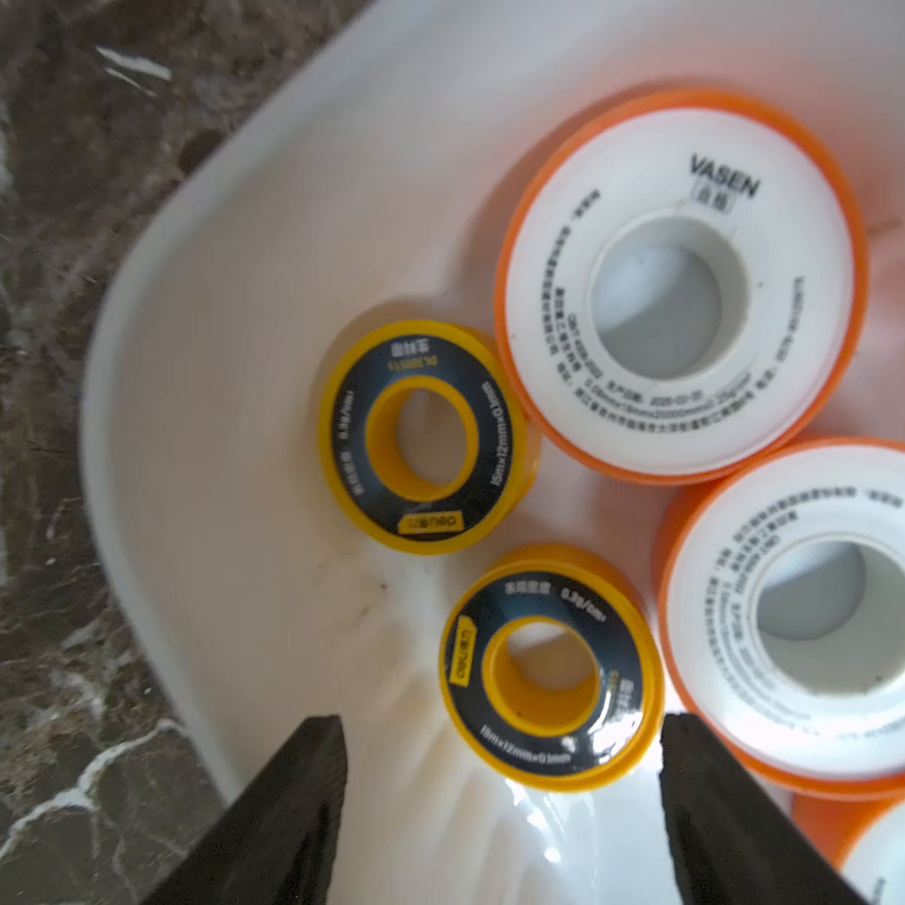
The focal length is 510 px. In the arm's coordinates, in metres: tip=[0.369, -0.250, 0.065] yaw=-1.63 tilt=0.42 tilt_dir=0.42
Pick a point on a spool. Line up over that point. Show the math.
Spool: pixel (551, 665)
Going straight down, the gripper lands at: (535, 625)
Offset right in the image ≈ 0.005 m
Offset up in the image ≈ -0.011 m
Image right, in the arm's axes = (cos(yaw), sin(yaw)) = (cos(-1.63), sin(-1.63)) = (-0.059, -0.998)
Image up, in the arm's axes = (-sin(yaw), cos(yaw)) = (0.998, -0.059)
Move = offset right * image right + offset up * image up = 0.005 * (-0.059, -0.998) + (-0.011) * (0.998, -0.059) = (-0.011, -0.004) m
New position = tip + move = (0.369, -0.250) + (-0.011, -0.004) = (0.358, -0.254) m
Length of the move = sqrt((-0.011)^2 + (-0.004)^2) = 0.012 m
Lined up already (within 0.02 m)? 0.012 < 0.02, so yes
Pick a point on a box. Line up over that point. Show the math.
Box: pixel (155, 439)
Going straight down, the gripper lands at: (535, 625)
Offset right in the image ≈ -0.064 m
Offset up in the image ≈ 0.052 m
Image right, in the arm's axes = (cos(yaw), sin(yaw)) = (cos(-1.63), sin(-1.63)) = (-0.059, -0.998)
Image up, in the arm's axes = (-sin(yaw), cos(yaw)) = (0.998, -0.059)
Move = offset right * image right + offset up * image up = -0.064 * (-0.059, -0.998) + 0.052 * (0.998, -0.059) = (0.056, 0.061) m
New position = tip + move = (0.369, -0.250) + (0.056, 0.061) = (0.425, -0.189) m
Length of the move = sqrt(0.056^2 + 0.061^2) = 0.083 m
Lined up already (within 0.02 m)? 0.083 >= 0.02, so no
